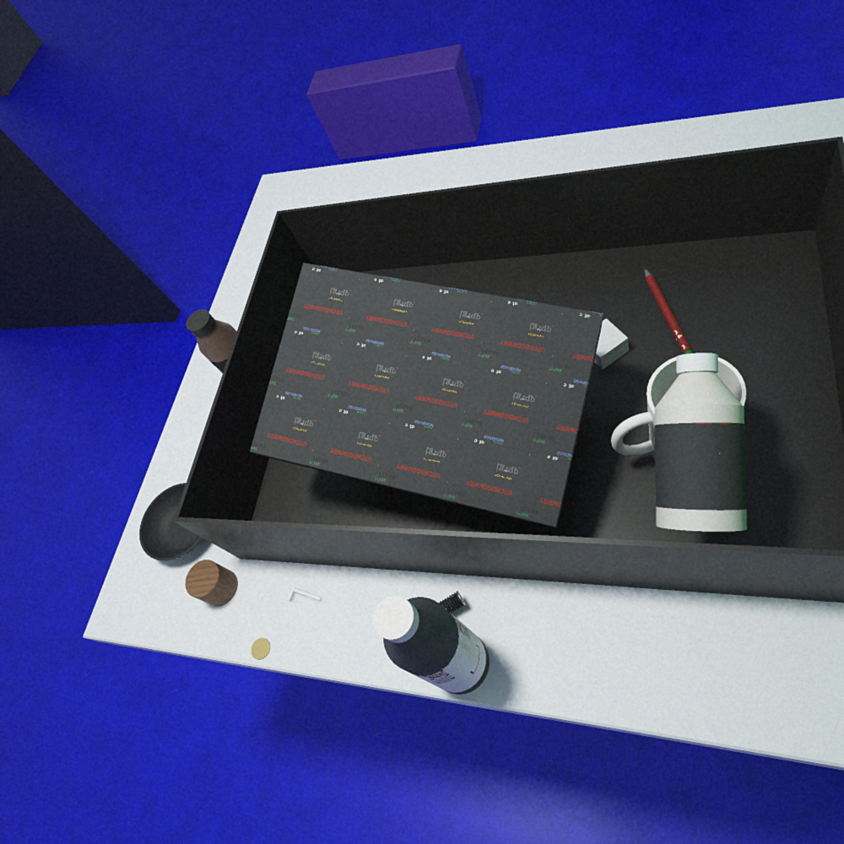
Guess how far the pen at x=668, y=314 is from the lens.
Approximately 71.3 centimetres
How far off is the bottle at x=700, y=451 from the pen at x=668, y=314?
Approximately 26.7 centimetres
Order the coin at x=260, y=648 and the bottle at x=700, y=451 by distance to the camera: which is closest?
The bottle
Distance to the spot at x=386, y=791 exceeds distance to the cylinder at x=211, y=582 by how much?
Approximately 45.2 centimetres
Along the viewing direction, how far away is the spot at x=467, y=478?
Approximately 59.5 centimetres
Need depth of the spot at x=423, y=455 from the camera.
Approximately 60.7 centimetres
How far back from the lens is the spot at x=183, y=619?
Approximately 73.2 centimetres
Depth estimate for the spot at x=215, y=528, please.
Approximately 64.8 centimetres
